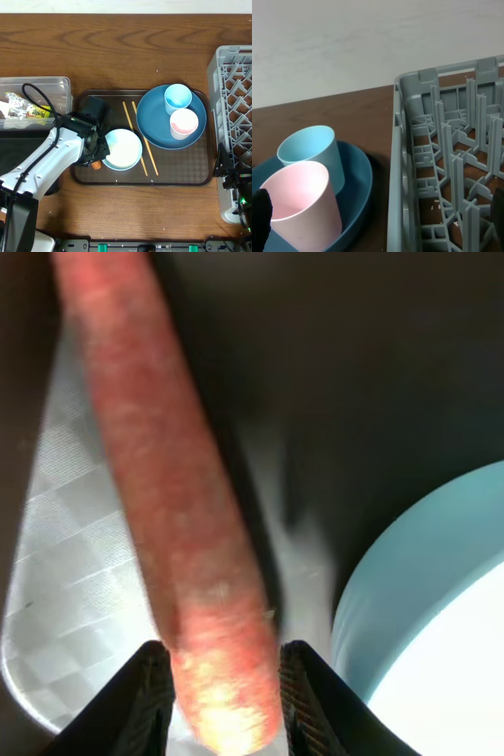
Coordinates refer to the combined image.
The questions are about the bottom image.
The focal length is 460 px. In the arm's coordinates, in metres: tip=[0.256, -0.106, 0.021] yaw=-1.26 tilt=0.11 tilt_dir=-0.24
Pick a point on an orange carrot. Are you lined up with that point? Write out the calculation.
Orange carrot: at (176, 490)
Spot straight below the gripper: (216, 664)
Offset right in the image ≈ -0.008 m
Offset up in the image ≈ 0.037 m
Image right, in the arm's axes = (cos(yaw), sin(yaw)) = (cos(-1.26), sin(-1.26)) = (0.306, -0.952)
Image up, in the arm's axes = (-sin(yaw), cos(yaw)) = (0.952, 0.306)
Move = offset right × image right + offset up × image up = -0.008 × (0.306, -0.952) + 0.037 × (0.952, 0.306) = (0.033, 0.019) m
Target = tip + move = (0.256, -0.106) + (0.033, 0.019) = (0.289, -0.087) m
Distance to move = √(0.033² + 0.019²) = 0.038 m
Lined up (within 0.02 m)? 0.038 ≥ 0.02, so no
